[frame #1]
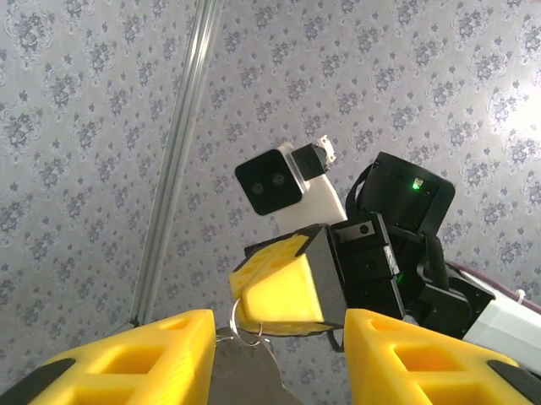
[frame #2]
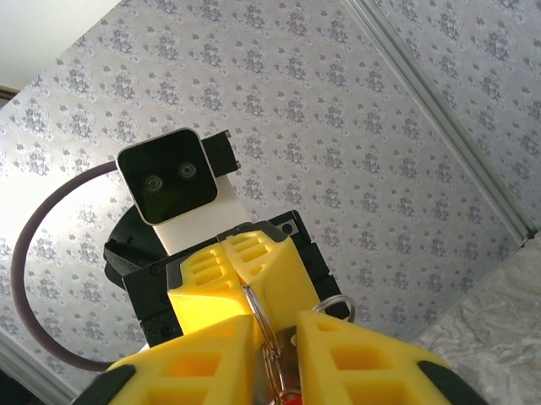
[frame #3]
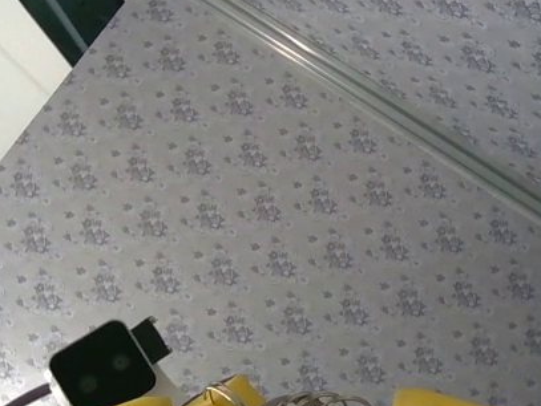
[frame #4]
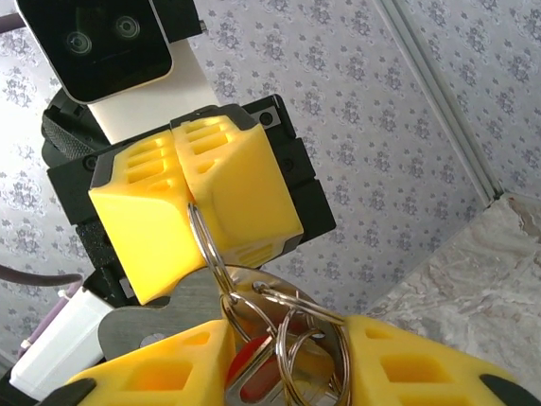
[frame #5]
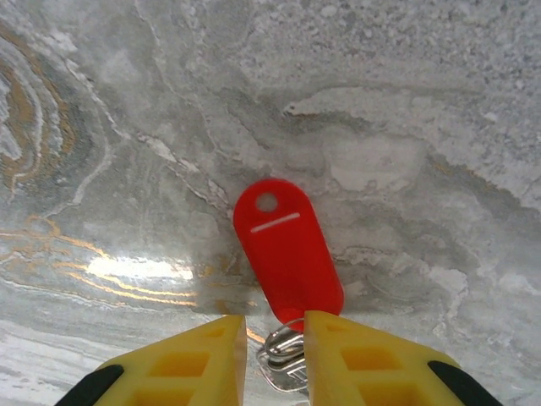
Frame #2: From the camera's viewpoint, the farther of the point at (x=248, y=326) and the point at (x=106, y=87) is the point at (x=106, y=87).
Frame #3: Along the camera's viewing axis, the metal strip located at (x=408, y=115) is 0.81 metres out.
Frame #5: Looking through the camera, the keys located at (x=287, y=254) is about 0.09 metres away.
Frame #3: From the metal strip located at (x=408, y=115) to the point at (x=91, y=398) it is 0.68 metres.
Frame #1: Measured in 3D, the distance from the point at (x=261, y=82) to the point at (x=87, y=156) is 0.39 metres.
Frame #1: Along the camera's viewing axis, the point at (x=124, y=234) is 0.76 metres out.
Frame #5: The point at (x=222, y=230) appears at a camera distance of 0.09 metres.
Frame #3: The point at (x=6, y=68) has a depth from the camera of 2.35 metres.
